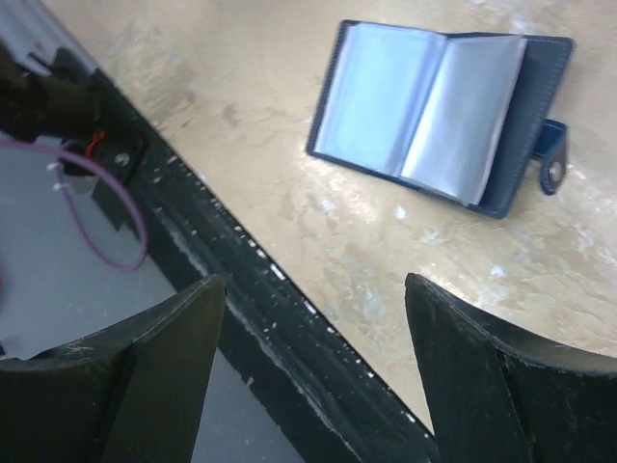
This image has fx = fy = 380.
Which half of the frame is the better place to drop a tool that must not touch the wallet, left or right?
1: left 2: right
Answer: 1: left
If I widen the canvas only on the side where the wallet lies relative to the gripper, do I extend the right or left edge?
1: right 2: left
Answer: 1: right
